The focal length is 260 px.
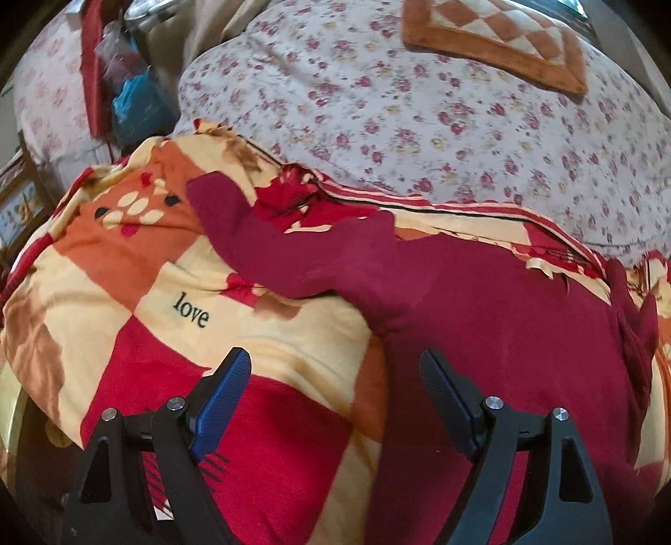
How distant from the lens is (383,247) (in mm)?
246

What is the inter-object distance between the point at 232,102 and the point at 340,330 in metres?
0.551

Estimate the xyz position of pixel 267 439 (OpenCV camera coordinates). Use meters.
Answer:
(-0.049, 0.115, 0.156)

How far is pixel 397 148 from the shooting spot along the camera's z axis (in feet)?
1.282

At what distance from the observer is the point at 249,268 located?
29.5 centimetres

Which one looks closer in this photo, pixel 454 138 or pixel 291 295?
pixel 291 295

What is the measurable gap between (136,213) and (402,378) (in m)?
0.372

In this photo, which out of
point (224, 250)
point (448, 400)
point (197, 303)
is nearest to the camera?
point (448, 400)

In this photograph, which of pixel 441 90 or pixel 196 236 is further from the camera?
pixel 441 90

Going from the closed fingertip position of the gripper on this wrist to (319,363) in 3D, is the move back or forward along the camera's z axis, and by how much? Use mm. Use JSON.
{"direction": "forward", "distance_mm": 66}

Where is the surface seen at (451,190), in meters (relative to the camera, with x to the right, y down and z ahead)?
(0.194, -0.152, 0.384)

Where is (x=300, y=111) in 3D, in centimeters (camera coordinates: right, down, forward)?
(-6.8, -32.7, 41.6)

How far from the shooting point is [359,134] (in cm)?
40.3

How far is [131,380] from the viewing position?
0.584 feet

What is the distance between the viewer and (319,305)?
24.8cm

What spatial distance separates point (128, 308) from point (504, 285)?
42.9 centimetres

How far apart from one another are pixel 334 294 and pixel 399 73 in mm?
423

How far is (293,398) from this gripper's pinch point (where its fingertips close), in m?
0.076

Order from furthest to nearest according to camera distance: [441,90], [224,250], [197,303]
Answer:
[441,90]
[224,250]
[197,303]

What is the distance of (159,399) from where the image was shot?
0.568ft

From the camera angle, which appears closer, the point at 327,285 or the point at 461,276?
the point at 327,285

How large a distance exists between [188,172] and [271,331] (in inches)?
11.85

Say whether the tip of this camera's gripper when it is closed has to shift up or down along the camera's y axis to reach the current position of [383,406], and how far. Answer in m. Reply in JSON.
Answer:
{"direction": "down", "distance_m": 0.057}

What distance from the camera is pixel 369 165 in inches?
16.18

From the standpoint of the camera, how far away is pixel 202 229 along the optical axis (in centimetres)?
30.6

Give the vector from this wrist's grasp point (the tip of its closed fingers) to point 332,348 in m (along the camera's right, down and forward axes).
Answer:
(-0.003, 0.021, 0.081)

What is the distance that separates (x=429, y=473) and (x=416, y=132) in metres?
0.465
